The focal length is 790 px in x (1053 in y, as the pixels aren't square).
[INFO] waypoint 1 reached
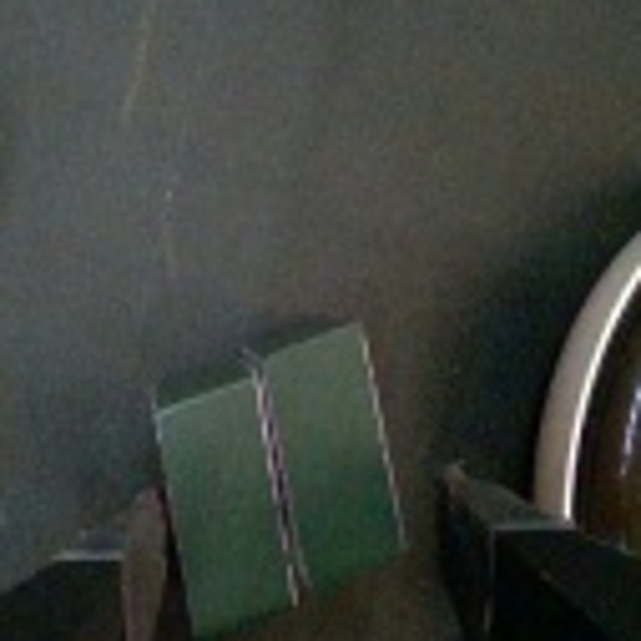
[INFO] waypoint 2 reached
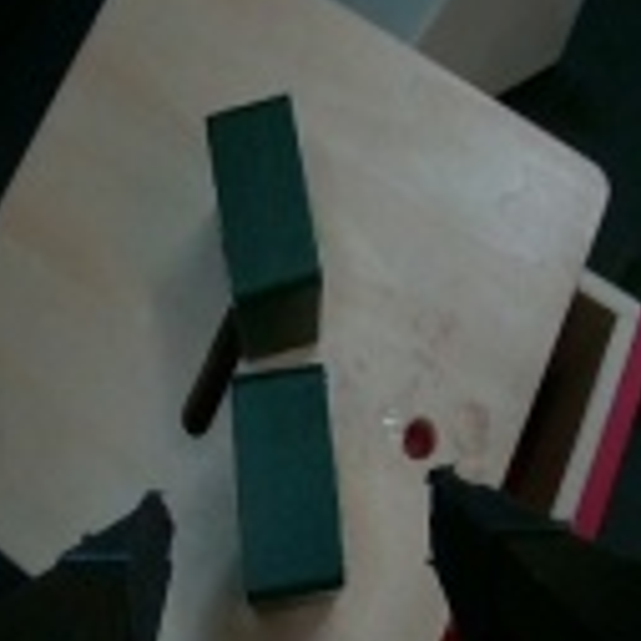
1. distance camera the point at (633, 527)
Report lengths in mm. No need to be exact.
298 mm
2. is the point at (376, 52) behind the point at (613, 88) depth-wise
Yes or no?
No
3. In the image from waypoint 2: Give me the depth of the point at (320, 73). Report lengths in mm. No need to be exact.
229 mm
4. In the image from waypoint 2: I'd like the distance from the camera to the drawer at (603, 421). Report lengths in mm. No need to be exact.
215 mm
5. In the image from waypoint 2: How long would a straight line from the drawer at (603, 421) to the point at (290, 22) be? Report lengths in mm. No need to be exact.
120 mm
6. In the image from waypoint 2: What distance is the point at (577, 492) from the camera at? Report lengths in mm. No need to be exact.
210 mm
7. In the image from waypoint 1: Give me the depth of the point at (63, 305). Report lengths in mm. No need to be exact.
161 mm
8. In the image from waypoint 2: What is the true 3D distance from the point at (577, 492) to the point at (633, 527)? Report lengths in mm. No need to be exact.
102 mm
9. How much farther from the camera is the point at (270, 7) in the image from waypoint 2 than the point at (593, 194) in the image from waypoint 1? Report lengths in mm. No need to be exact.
48 mm
